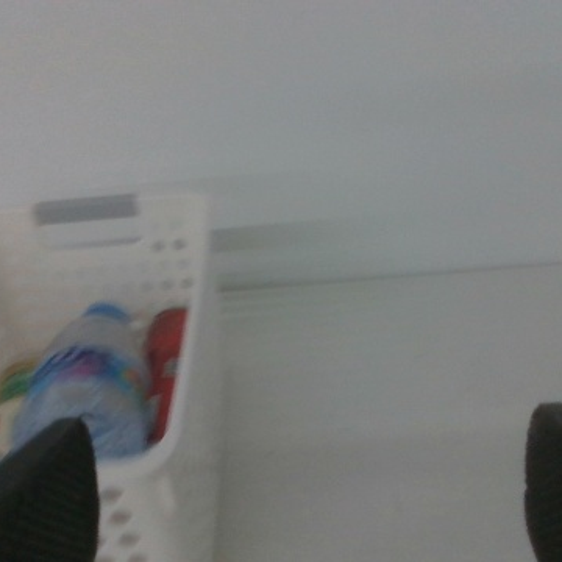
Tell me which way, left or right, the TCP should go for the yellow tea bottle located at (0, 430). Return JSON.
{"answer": "left"}

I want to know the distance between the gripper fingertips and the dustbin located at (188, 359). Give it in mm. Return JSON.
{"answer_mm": 205}

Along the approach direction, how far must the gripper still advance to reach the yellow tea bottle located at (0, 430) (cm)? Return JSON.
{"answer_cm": 27.0}

